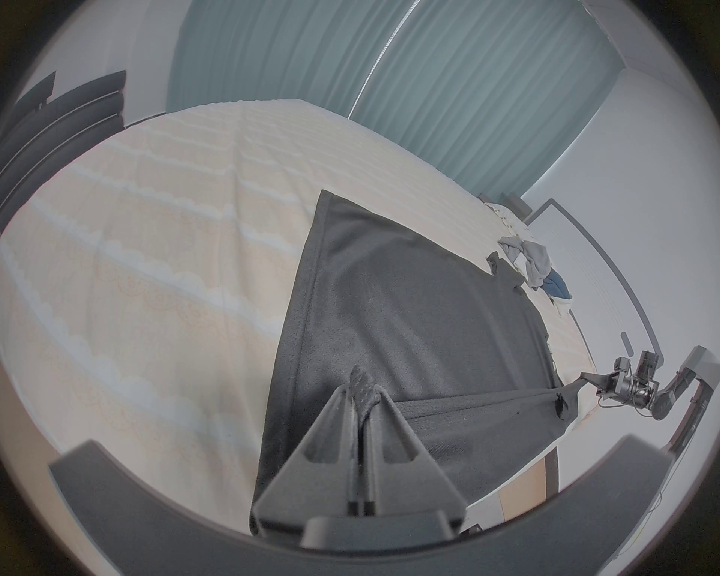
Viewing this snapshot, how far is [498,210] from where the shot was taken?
1213 millimetres

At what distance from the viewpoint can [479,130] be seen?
1.075 metres

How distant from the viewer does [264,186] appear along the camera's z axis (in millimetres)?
214

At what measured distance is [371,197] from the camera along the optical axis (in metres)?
0.325

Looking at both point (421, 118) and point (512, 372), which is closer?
point (512, 372)

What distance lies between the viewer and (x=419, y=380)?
0.154 meters

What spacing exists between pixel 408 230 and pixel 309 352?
0.241 metres

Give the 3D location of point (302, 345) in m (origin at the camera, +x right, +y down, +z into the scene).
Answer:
(-0.039, 0.040, 0.128)

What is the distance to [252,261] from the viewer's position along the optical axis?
0.491ft

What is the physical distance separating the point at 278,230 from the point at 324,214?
0.061 meters

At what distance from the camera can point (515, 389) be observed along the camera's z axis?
20.4cm

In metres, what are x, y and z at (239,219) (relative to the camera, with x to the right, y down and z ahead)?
(-0.116, -0.067, 0.166)

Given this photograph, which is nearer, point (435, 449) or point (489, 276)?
point (435, 449)

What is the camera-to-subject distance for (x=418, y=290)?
0.220 metres

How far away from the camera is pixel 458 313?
23.4 cm

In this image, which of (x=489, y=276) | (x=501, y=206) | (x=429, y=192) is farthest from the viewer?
(x=501, y=206)

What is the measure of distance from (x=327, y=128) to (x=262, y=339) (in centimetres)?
71.8

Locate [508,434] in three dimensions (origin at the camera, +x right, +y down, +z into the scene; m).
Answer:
(0.165, 0.162, 0.148)

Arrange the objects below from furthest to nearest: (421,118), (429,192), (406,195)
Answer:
(421,118) → (429,192) → (406,195)

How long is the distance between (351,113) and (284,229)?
144.9 centimetres

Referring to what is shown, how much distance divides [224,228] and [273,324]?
10.3 cm

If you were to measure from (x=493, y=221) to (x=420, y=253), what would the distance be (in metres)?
1.021

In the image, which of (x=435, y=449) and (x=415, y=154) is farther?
(x=415, y=154)
